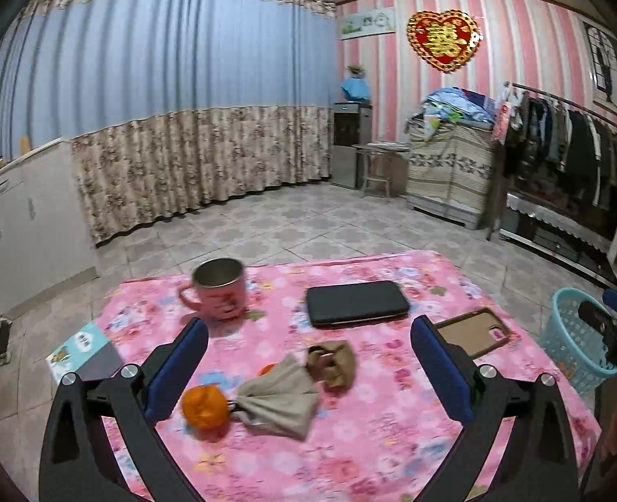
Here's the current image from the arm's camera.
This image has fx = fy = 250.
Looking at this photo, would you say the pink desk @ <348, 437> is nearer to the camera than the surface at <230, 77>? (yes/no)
Yes.

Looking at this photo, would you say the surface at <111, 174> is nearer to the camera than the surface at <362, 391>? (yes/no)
No.

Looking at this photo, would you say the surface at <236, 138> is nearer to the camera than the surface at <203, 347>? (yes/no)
No.

